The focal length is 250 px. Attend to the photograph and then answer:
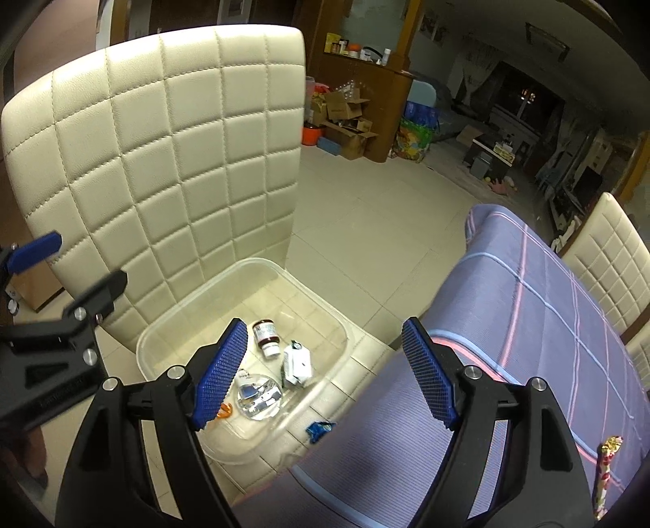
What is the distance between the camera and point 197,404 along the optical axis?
61 millimetres

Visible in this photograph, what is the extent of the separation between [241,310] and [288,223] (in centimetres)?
20.7

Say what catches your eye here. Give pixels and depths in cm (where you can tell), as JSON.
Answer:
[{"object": "purple plaid cloth", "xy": [528, 325], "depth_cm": 22.0}, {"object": "blue wrapper", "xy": [319, 429], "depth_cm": 35.4}, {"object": "clear plastic bin", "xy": [162, 337]}, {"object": "white crumpled carton", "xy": [298, 363], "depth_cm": 35.0}, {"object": "small brown bottle", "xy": [266, 334], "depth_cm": 43.3}]

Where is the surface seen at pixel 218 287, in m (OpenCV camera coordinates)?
(-0.165, 0.042, 0.367)

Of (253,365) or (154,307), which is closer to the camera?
(154,307)

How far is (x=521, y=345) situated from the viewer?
200 mm

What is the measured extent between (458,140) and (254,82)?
431.2cm

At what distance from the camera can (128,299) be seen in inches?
10.14

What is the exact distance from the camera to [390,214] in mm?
1609

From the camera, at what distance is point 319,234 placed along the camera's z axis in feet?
4.483

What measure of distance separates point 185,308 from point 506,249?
19.21 inches

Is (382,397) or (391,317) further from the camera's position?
(391,317)

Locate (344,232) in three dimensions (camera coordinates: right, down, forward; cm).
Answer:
(11.5, -16.2, 141.2)

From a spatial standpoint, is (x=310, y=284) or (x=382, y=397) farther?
(x=310, y=284)

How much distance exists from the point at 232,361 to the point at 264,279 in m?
0.339

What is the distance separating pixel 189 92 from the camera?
19.5 centimetres

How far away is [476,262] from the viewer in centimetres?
28.9

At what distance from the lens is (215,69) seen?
0.198 meters
